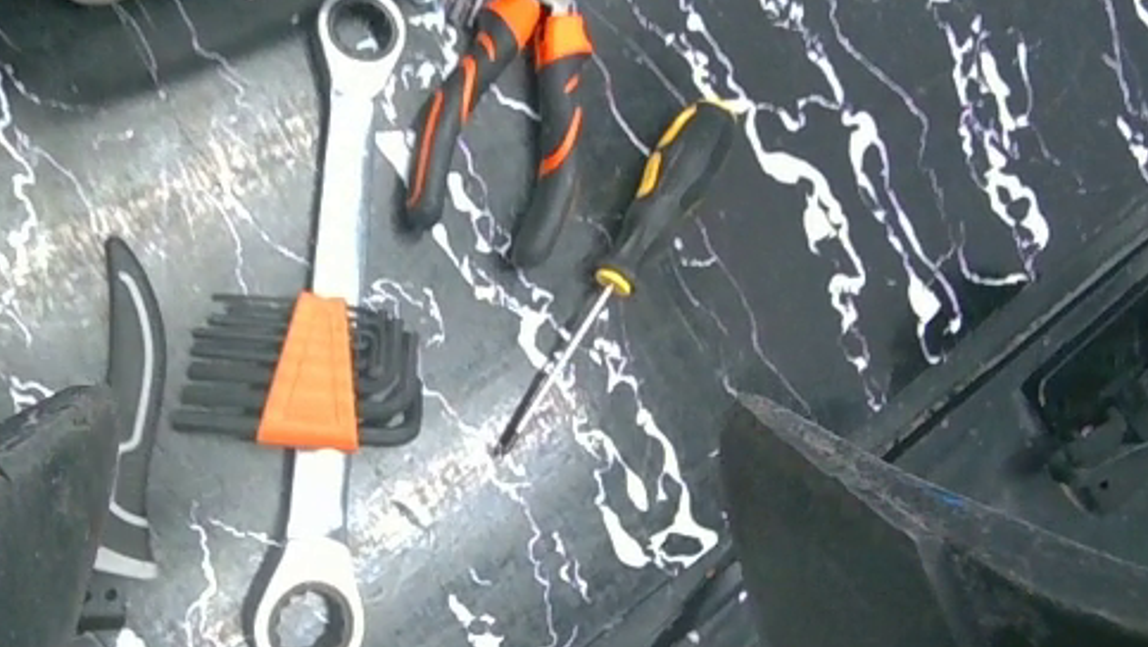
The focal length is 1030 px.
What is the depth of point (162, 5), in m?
0.344
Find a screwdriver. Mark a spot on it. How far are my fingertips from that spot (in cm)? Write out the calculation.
Where the fingertips would meet: at (414, 415), depth ≈ 14.9 cm
Screwdriver: at (690, 151), depth ≈ 38.0 cm
Forward = object depth − fingertip depth = 38.0 − 14.9 = 23.1 cm
Right of the fingertips ≈ 9.8 cm
Down from the fingertips ≈ -7.0 cm
Straight-line distance = √(forward² + right² + down²) = √(23.1² + 9.8² + (-7.0)²) = 26.1 cm
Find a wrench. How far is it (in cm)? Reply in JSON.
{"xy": [312, 569], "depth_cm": 32.4}
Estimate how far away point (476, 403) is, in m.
0.363
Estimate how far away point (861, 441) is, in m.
0.419
